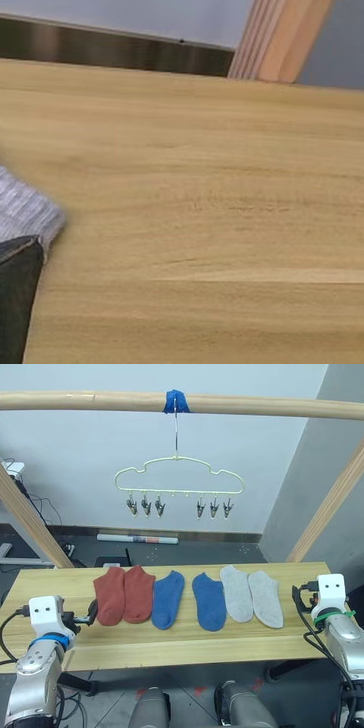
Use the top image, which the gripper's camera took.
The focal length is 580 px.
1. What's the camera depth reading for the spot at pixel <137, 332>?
17.2 cm
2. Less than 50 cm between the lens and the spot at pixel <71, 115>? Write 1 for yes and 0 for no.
1
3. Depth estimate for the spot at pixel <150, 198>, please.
20.6 cm
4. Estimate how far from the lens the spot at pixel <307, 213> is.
20.9 cm
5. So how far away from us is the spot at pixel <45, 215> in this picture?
19.1 cm
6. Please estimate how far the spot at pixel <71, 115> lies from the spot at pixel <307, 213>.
9.9 cm
